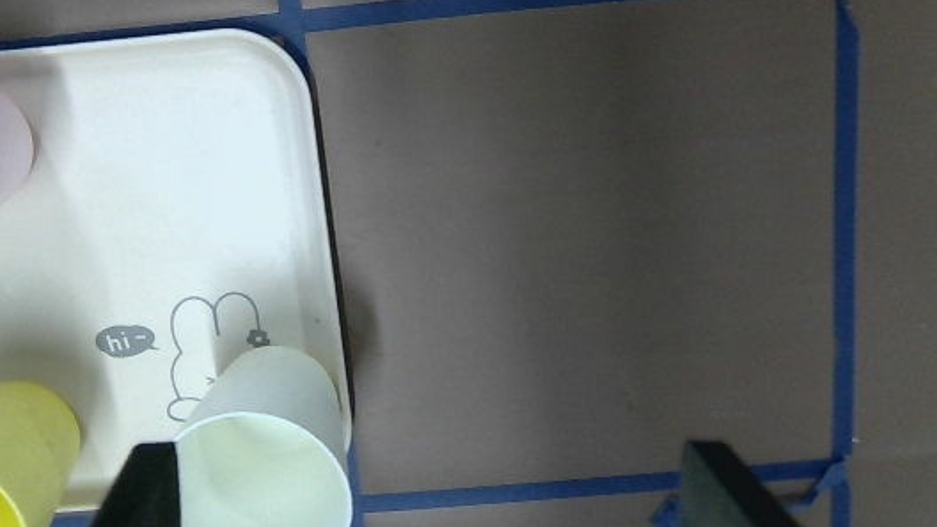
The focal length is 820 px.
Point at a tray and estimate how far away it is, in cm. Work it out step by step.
Position in the image: (158, 249)
Edge pixels: (39, 48), (87, 507)
Apparent size = √((87 − 39)² + (507 − 48)²) = 462 px
Actual size ≈ 22.7 cm
Distance from the camera = focal length × actual size ÷ apparent size = 820 × 22.7 ÷ 462 = 40.3 cm
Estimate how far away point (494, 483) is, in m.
0.406
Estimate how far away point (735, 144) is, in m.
0.368
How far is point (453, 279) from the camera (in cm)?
38.4
